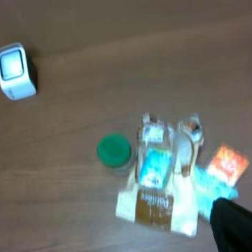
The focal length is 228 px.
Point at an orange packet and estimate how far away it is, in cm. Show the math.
Pixel: (228, 166)
Opposite edges: (220, 178), (236, 150)
Size in pixels = sqrt((236 - 220)^2 + (178 - 150)^2) = 32 px
Real size ≈ 6.2 cm
Distance = focal length * real size / size in pixels = 228 * 6.2 / 32 = 44.2 cm
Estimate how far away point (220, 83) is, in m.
0.53
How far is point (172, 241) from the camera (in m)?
0.42
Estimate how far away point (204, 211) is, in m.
0.40
